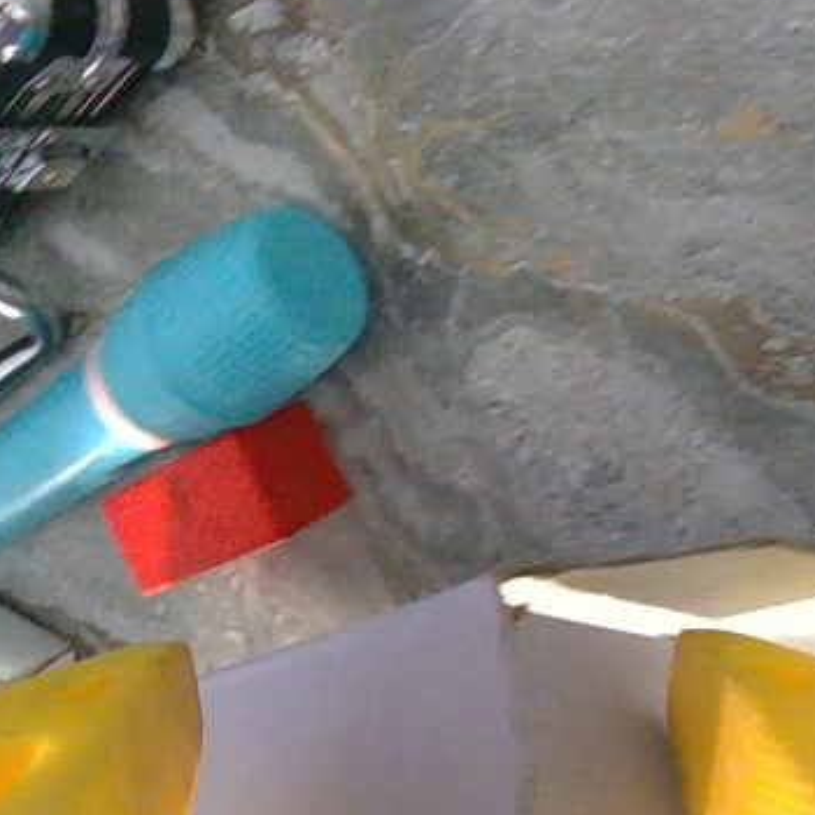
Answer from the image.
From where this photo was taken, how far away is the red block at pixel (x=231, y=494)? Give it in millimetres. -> 224 millimetres
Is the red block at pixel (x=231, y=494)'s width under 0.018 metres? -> No
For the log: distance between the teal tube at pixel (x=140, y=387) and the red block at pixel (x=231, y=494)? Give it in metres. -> 0.035 metres
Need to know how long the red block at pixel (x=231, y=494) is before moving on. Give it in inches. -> 2.6 inches
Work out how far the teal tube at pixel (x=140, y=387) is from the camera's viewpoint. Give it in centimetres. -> 21.4 centimetres
